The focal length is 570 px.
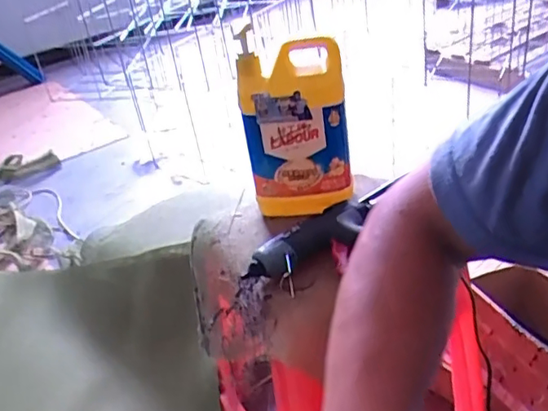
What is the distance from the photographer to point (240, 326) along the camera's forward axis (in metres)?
0.73

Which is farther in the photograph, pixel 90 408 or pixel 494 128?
pixel 90 408

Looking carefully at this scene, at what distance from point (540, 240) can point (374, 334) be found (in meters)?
0.12

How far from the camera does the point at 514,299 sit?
0.94 metres

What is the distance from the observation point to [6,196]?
211.5 centimetres

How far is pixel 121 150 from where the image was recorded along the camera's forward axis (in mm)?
2179

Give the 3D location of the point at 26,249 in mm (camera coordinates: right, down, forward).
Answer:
(-729, 129, 1715)

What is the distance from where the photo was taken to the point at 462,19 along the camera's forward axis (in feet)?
8.06

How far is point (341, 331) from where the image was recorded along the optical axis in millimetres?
378

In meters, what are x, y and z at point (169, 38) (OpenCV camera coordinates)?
(-0.382, -0.609, 2.104)

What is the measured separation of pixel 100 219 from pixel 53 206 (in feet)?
0.53

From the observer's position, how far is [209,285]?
31.65 inches

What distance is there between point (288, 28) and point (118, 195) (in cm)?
89.0

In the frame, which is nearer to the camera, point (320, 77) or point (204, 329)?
point (320, 77)

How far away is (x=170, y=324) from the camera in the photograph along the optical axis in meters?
1.18

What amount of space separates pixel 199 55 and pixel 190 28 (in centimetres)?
12.7

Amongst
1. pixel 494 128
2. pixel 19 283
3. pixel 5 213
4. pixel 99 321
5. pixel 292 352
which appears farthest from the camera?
pixel 5 213

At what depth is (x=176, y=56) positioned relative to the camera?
2038mm

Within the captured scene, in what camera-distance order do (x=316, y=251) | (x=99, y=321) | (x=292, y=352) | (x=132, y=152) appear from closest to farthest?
(x=292, y=352), (x=316, y=251), (x=99, y=321), (x=132, y=152)

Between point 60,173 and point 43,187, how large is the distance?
3.23 inches

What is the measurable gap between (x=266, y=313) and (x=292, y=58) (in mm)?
329

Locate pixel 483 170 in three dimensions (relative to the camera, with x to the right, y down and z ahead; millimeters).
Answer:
(127, -21, 344)

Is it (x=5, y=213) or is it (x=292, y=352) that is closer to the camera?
(x=292, y=352)
